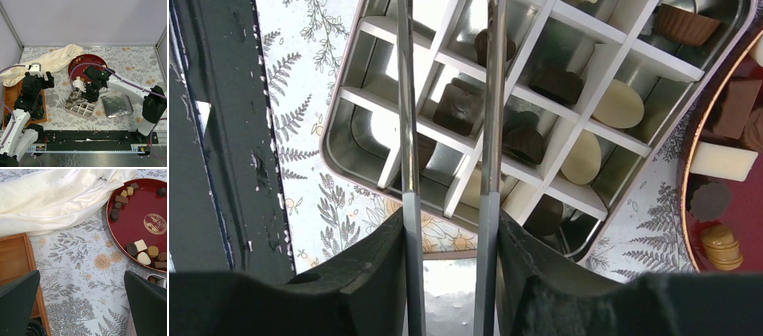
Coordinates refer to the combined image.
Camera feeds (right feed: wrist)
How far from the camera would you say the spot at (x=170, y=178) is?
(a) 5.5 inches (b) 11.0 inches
(b)
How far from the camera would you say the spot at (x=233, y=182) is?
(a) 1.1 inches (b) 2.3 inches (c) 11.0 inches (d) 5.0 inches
(c)
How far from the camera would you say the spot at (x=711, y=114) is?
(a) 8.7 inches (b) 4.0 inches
(a)
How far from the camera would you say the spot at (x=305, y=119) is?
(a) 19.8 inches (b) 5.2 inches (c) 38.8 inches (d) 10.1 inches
(d)
